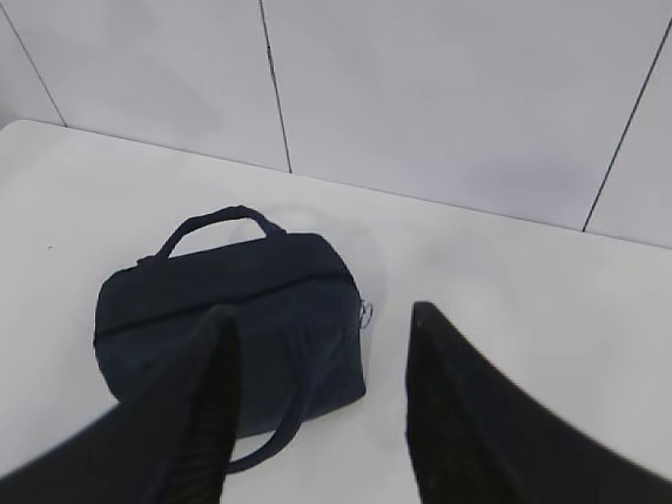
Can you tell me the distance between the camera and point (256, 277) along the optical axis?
514 millimetres

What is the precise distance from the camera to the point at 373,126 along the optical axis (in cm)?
73.6

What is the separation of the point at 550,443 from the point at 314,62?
26.20 inches

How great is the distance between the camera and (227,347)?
106 mm

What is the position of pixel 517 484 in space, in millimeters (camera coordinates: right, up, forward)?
(19, -25, 64)

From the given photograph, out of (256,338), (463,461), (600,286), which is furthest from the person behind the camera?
(600,286)

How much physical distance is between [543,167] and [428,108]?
15.5 centimetres

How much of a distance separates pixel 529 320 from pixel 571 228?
0.159 metres

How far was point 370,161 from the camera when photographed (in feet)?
2.589

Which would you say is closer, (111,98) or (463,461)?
(463,461)

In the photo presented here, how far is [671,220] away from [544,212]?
140 millimetres

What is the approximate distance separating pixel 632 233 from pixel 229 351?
2.395ft

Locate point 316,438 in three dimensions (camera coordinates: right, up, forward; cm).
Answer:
(-2.0, -19.2, 60.7)

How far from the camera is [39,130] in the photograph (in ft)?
3.214

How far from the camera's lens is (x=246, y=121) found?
813 mm

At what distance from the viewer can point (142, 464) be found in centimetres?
6.9

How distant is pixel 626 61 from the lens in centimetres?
55.6

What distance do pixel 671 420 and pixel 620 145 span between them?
0.287m

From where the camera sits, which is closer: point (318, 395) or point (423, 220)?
point (318, 395)

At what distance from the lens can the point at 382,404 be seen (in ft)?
2.052

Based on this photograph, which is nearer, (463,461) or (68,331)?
(463,461)

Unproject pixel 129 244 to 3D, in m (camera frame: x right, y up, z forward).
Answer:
(-0.286, 0.010, 0.796)

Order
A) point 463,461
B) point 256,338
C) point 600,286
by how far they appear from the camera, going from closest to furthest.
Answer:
point 463,461 < point 256,338 < point 600,286
